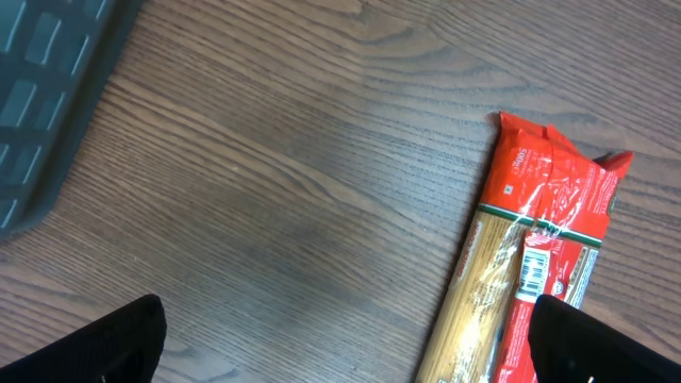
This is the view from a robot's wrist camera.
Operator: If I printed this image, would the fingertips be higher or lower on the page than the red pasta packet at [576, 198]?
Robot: The fingertips are lower in the image.
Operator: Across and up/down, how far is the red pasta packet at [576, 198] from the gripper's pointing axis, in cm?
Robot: You'd move 14.7 centimeters to the right and 2.5 centimeters down.
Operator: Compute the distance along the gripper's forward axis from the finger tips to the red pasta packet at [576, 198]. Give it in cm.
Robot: Close to 12.0 centimeters.
